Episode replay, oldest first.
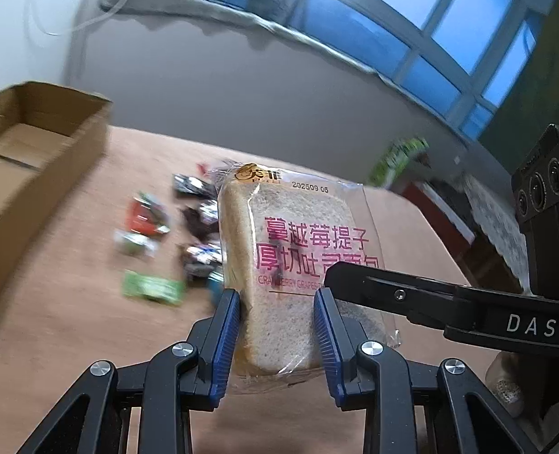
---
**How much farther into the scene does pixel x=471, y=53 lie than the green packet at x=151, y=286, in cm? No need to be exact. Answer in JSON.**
{"result_cm": 123}

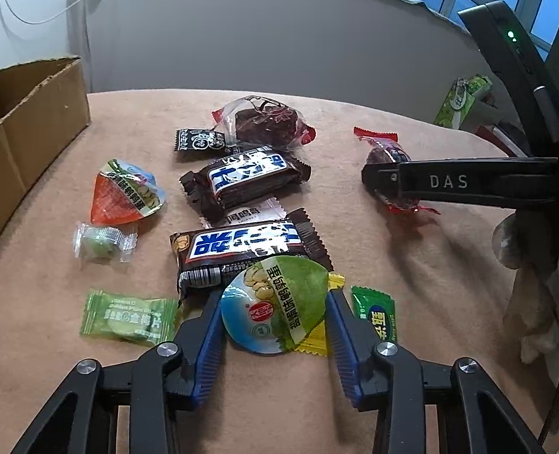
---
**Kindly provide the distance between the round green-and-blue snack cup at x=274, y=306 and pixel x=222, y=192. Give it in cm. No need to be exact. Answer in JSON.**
{"result_cm": 8}

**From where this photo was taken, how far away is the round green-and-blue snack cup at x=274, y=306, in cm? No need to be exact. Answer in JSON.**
{"result_cm": 12}

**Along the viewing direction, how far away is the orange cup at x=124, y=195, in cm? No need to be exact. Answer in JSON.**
{"result_cm": 14}

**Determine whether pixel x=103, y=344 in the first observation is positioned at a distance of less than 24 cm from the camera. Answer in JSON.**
{"result": true}

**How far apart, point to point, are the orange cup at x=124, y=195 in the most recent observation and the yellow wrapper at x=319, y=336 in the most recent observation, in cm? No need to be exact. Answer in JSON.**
{"result_cm": 13}

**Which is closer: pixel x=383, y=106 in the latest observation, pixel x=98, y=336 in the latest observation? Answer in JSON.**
{"result": "pixel x=98, y=336 in the latest observation"}

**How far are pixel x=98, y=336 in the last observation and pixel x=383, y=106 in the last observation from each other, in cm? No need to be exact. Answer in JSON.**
{"result_cm": 91}

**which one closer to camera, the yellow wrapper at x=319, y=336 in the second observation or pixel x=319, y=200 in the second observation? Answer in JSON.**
{"result": "yellow wrapper at x=319, y=336 in the second observation"}

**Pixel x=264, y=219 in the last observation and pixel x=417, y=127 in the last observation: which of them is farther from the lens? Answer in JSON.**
{"result": "pixel x=417, y=127 in the last observation"}

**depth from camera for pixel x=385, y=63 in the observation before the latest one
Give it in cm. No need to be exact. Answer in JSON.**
{"result_cm": 150}

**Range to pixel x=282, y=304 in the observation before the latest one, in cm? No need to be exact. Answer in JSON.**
{"result_cm": 12}

